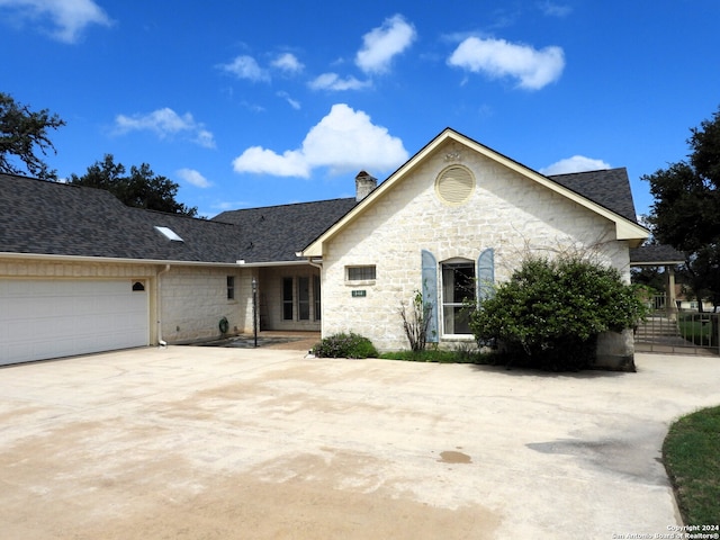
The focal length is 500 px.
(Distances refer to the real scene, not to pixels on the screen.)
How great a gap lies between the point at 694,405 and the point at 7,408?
1125 centimetres

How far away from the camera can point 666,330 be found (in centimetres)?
1866

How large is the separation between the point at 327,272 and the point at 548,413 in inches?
322

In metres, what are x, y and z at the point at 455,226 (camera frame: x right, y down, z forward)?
(2.47, -1.13, 12.89)

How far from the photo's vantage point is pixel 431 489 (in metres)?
4.78

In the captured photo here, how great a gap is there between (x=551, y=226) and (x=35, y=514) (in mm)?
11052

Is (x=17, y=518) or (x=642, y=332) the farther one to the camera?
(x=642, y=332)

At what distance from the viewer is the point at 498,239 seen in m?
12.4

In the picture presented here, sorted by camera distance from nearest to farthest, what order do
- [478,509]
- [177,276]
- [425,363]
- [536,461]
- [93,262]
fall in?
1. [478,509]
2. [536,461]
3. [425,363]
4. [93,262]
5. [177,276]

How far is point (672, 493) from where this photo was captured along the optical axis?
463 cm

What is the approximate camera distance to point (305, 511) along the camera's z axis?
172 inches

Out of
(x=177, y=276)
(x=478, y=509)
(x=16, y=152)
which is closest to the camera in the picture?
(x=478, y=509)

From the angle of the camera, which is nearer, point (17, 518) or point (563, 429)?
point (17, 518)

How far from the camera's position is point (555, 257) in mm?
11797

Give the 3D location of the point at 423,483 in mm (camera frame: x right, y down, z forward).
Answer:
(634, 2125, 4941)

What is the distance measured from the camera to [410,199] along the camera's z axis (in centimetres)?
1341

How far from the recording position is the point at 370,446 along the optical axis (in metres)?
6.09

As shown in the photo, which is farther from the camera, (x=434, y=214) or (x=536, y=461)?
(x=434, y=214)

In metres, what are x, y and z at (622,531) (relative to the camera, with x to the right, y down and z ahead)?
(2.08, 2.07, 3.92)

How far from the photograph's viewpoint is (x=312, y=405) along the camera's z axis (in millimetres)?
8180

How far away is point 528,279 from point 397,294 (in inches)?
148

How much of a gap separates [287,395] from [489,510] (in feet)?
17.2

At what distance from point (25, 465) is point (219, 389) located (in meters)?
4.08
